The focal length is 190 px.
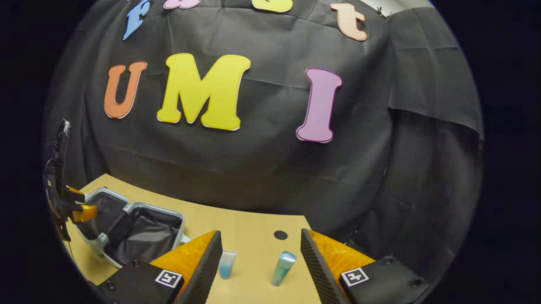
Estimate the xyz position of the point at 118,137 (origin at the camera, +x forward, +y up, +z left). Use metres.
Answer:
(0.686, 0.094, 0.711)

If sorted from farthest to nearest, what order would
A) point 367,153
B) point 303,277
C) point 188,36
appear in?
point 367,153
point 188,36
point 303,277

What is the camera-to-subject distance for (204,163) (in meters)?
0.72

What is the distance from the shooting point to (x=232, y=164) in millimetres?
726

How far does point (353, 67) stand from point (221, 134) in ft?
2.09

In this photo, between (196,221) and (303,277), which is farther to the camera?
(196,221)

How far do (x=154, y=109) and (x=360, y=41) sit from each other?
3.226 feet

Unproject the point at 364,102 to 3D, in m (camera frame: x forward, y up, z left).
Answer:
(0.769, 0.258, -0.428)

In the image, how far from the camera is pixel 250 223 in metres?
0.71

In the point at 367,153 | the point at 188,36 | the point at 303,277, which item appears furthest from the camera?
the point at 367,153

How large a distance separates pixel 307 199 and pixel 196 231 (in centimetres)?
49.9

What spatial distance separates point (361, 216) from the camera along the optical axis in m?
0.92

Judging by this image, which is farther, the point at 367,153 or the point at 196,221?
the point at 367,153

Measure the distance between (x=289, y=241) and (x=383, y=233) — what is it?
1.860 feet

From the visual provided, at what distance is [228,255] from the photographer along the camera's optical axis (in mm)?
365

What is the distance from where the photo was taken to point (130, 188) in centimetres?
73.3

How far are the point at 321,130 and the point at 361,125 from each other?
9.03 inches

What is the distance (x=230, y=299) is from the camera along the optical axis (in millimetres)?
332

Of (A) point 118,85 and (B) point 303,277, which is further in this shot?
(A) point 118,85

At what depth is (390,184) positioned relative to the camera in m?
0.83

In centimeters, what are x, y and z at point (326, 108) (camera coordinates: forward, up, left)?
(70.9, 19.7, -21.9)

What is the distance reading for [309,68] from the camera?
0.67 metres

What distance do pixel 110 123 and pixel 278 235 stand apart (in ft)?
3.15
